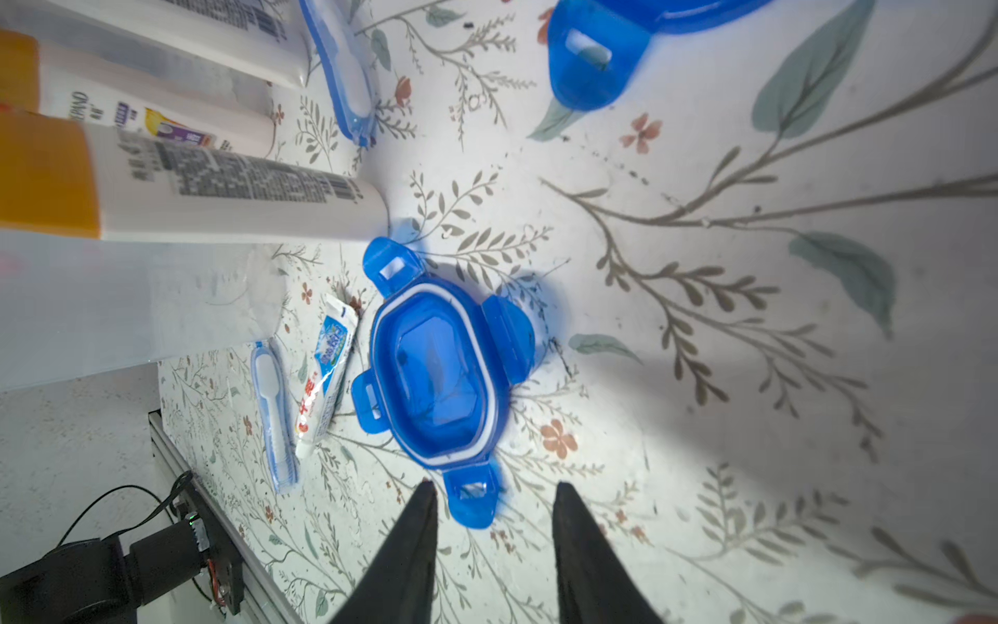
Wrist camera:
(1) Forward gap along the gripper's pointing direction between gripper tips and the blue lid located at column 452, row 349? Roughly is fine.
Solution: 3 in
(2) Side of the blue lid located at column 452, row 349 with respect to the end effector: left or right?
Solution: left
